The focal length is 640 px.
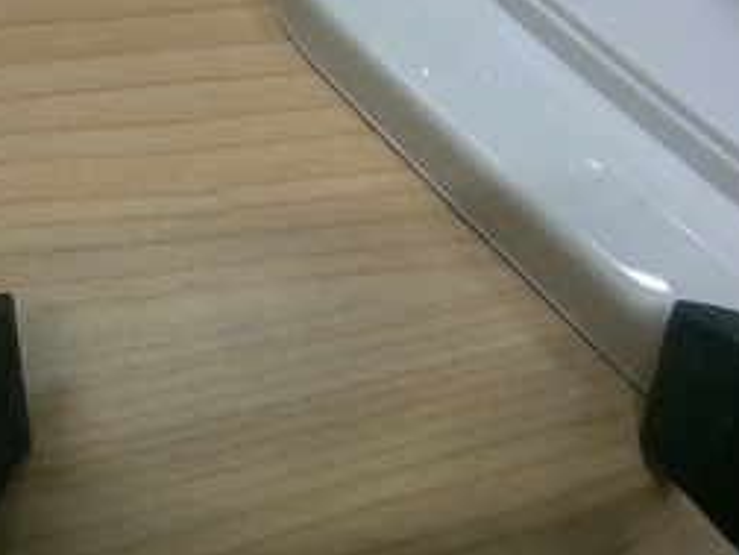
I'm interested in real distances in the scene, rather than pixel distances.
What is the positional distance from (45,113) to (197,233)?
4.2 centimetres

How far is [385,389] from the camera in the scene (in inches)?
4.08

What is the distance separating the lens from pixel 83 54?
0.127 m

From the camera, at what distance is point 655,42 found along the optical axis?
140 mm

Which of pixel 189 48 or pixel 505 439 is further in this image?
pixel 189 48

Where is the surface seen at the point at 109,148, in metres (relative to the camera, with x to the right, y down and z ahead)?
(-0.050, -0.025, 0.117)

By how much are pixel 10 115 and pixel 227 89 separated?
0.142ft

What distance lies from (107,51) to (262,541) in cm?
10.1

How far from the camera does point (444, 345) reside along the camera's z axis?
10.8 centimetres

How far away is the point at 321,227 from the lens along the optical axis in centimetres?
11.5

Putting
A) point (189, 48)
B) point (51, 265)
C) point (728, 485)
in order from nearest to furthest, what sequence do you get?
point (728, 485) → point (51, 265) → point (189, 48)

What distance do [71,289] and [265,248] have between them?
34 millimetres

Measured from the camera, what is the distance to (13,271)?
0.340ft

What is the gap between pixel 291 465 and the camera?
96 millimetres

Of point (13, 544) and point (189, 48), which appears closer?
point (13, 544)

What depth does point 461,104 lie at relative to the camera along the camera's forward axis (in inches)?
4.29

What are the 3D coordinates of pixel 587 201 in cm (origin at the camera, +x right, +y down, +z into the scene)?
(3.3, -1.2, 10.4)

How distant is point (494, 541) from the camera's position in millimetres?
95

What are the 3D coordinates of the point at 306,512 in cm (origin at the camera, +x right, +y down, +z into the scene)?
(-1.0, 3.5, 9.3)

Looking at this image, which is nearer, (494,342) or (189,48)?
(494,342)

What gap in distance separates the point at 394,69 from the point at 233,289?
0.150 feet

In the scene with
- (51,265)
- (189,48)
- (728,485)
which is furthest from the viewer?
(189,48)

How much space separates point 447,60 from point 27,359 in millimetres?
88
